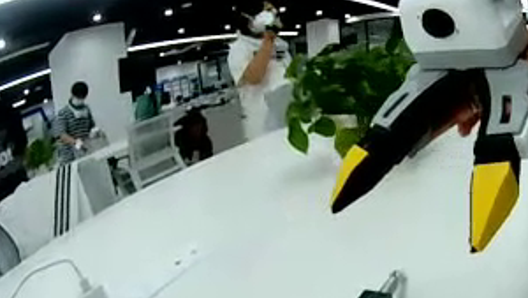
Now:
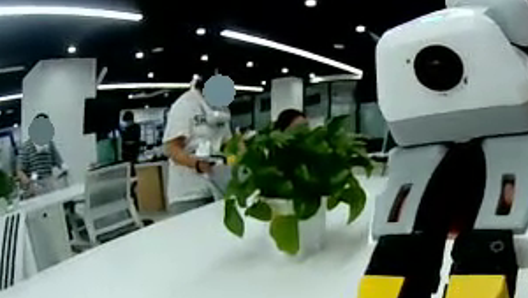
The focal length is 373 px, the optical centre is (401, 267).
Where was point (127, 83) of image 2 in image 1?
[158, 42]
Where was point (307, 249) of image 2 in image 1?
hidden
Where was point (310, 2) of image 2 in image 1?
out of view
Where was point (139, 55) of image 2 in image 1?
[169, 12]
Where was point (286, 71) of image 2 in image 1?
[320, 13]
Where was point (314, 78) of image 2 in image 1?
[349, 18]
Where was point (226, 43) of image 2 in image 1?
out of view
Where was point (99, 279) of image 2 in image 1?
[161, 208]
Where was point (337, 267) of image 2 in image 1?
[401, 176]
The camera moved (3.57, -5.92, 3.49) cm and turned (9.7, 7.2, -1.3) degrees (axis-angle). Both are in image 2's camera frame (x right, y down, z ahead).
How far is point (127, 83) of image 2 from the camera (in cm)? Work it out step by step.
In image 1: (158, 42)
Lens distortion: too large to triangulate
Estimated depth ~ 399.8 cm
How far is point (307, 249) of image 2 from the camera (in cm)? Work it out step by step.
In image 1: hidden, so can't triangulate
Estimated depth ~ 79.3 cm
